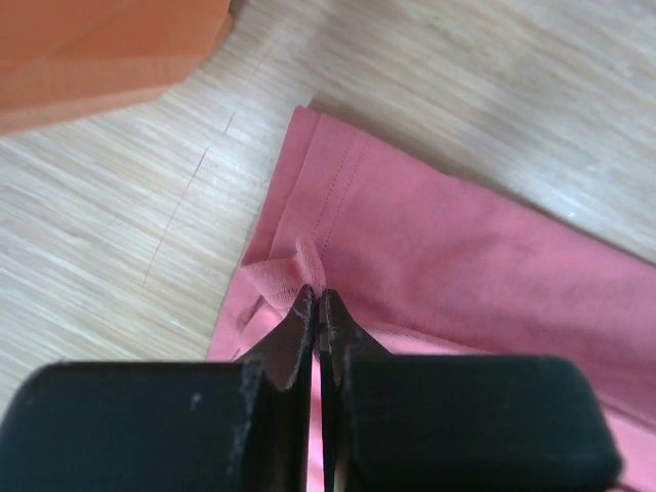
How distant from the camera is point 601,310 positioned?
19.1 centimetres

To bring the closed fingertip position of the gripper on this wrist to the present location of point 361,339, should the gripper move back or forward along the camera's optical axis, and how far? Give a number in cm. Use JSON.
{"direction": "back", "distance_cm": 5.5}

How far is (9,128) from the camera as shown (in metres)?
0.100

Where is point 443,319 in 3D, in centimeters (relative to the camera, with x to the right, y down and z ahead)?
(5.9, 3.7, 20.7)

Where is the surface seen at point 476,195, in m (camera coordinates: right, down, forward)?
(0.066, -0.024, 0.180)

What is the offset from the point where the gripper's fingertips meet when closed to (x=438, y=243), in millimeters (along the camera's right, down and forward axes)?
(56, -21, 44)

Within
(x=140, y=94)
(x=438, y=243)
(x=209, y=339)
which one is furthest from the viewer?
(x=209, y=339)

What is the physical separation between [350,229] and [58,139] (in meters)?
0.165

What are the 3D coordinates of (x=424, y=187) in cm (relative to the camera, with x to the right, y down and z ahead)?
(4.4, -2.8, 18.3)

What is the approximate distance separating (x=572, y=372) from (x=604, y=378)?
215mm

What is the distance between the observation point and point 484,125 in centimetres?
17.0

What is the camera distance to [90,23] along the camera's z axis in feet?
0.306

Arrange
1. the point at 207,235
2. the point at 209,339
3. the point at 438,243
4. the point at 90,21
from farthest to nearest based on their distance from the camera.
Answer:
the point at 209,339
the point at 207,235
the point at 438,243
the point at 90,21

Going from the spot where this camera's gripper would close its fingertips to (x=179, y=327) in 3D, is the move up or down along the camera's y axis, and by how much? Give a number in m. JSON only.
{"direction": "down", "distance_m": 0.033}

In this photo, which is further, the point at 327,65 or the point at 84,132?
the point at 84,132

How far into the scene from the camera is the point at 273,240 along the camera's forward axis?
0.207 meters

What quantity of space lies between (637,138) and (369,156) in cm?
10.8

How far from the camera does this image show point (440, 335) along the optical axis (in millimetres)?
210

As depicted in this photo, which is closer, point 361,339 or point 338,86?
point 361,339

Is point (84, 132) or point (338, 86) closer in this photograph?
point (338, 86)

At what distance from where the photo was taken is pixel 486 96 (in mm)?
165

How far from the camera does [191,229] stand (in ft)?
0.733

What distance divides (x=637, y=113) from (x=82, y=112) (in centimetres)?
19.9

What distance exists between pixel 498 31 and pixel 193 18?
11.3cm

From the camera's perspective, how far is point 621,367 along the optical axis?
200mm

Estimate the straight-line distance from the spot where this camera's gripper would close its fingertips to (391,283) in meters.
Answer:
0.067

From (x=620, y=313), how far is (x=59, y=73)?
0.235 metres
